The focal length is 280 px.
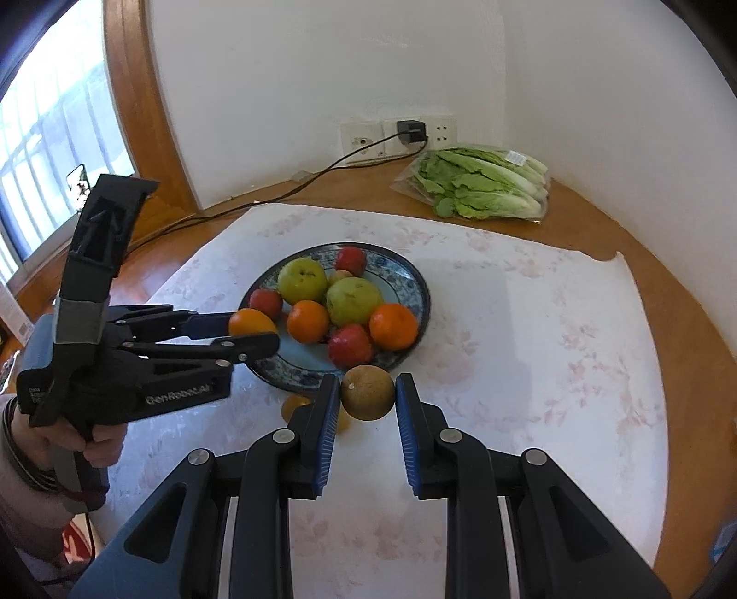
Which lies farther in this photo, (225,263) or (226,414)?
(225,263)

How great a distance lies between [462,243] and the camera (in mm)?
322

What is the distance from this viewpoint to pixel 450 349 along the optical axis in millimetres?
224

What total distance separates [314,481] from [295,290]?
182mm

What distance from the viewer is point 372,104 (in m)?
0.472

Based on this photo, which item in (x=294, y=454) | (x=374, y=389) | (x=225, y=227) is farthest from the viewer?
(x=225, y=227)

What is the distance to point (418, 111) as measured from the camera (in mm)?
501

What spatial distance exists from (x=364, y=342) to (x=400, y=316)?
0.032 meters

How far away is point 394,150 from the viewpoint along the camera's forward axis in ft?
1.809

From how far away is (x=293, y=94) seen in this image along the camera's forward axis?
41.4 centimetres

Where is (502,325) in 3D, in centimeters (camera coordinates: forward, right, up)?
(23.3, 11.9, -1.2)

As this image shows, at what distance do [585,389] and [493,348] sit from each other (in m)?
0.092

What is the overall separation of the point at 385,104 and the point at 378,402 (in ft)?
1.958

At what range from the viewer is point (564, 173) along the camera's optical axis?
444 millimetres

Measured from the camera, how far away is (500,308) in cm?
24.6

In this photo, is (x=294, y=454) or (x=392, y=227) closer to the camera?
(x=294, y=454)

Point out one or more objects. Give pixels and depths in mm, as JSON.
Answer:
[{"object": "small brown longan", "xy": [367, 393], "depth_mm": 112}, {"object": "blue patterned plate", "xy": [415, 286], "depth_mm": 256}, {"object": "orange", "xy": [251, 323], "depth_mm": 194}]

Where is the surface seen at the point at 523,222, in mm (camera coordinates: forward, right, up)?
(354, 224, 129)
